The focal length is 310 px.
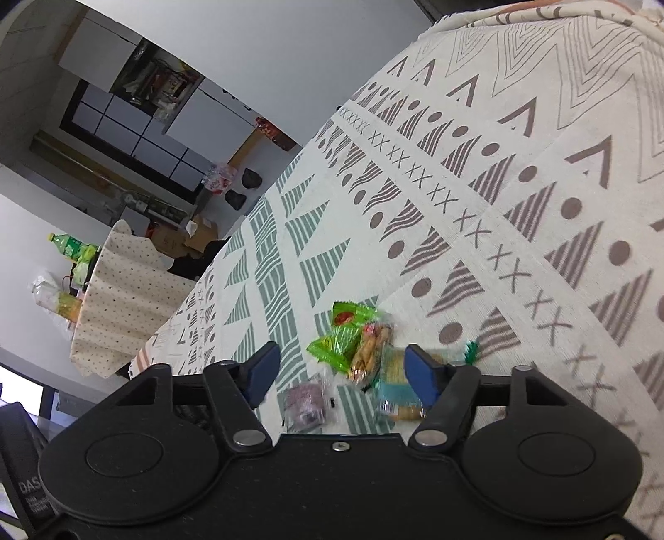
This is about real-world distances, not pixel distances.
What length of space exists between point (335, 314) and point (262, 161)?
6.707 ft

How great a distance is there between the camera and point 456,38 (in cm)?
28.5

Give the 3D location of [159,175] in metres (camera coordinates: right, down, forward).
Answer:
(-1.927, -1.044, 2.777)

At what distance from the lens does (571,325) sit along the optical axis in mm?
137

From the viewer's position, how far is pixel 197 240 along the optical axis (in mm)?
1948

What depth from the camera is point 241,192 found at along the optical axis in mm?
2070

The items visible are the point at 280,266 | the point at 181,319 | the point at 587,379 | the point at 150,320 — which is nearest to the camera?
the point at 587,379

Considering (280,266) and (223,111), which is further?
(223,111)

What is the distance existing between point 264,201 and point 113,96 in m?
2.995

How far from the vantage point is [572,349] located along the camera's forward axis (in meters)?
0.132

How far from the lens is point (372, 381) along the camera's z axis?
0.222 m

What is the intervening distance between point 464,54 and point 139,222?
297.3 centimetres

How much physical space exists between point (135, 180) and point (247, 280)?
10.406 ft

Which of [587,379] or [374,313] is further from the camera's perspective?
[374,313]

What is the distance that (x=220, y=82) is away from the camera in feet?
3.498

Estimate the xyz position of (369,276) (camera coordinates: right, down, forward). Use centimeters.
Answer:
(2.6, 0.3, 27.3)

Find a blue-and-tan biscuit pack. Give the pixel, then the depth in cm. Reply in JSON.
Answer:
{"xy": [396, 389], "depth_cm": 18.6}

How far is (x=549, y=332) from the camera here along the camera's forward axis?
5.78 inches
